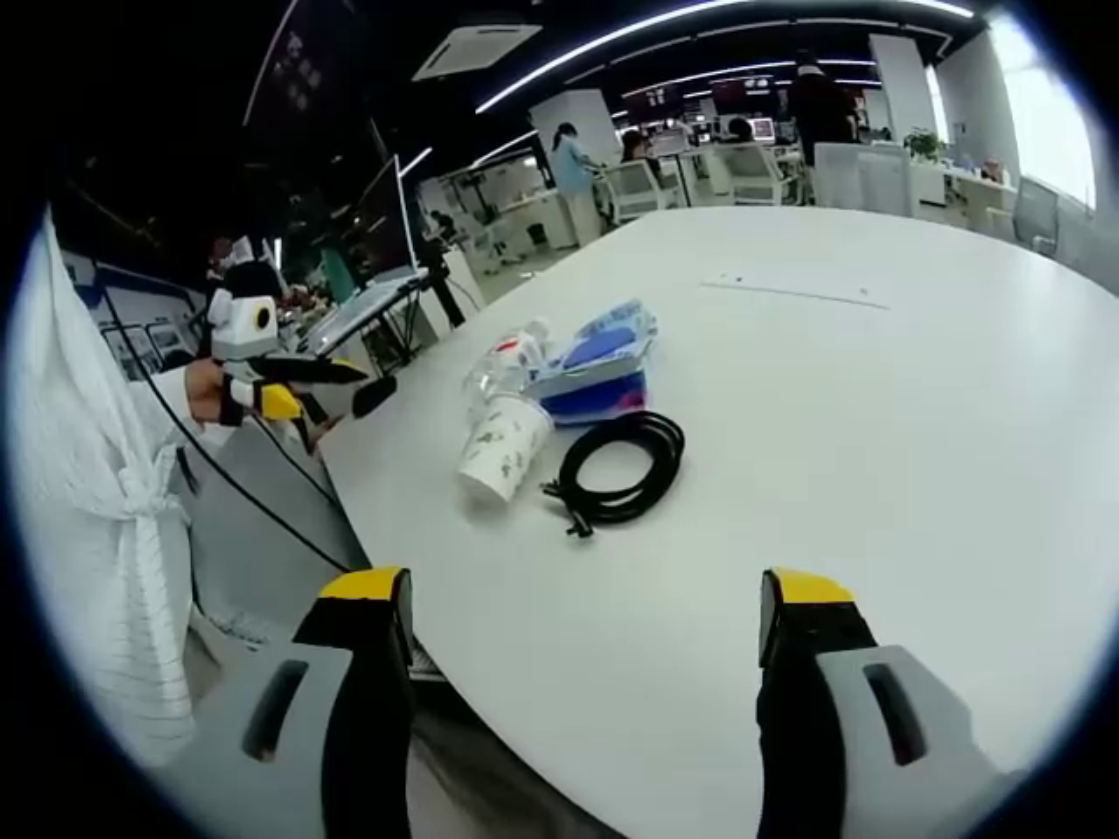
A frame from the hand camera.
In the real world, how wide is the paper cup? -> Close to 0.053 meters.
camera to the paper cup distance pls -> 0.299 meters or so.
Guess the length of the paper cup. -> About 0.091 meters.
